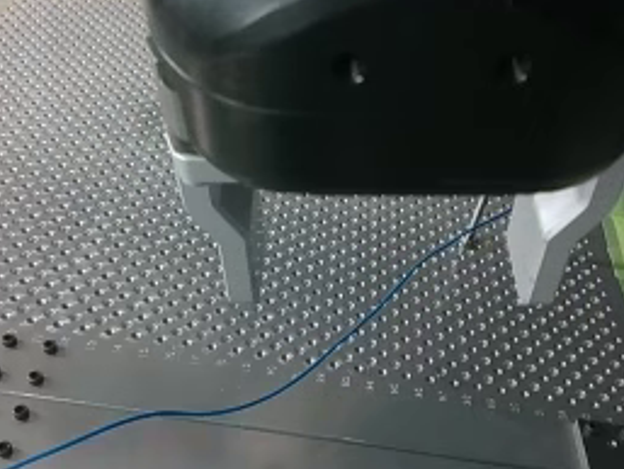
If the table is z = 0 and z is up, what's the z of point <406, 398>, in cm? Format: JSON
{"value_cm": 0.0}
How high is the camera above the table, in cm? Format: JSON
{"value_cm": 45.5}
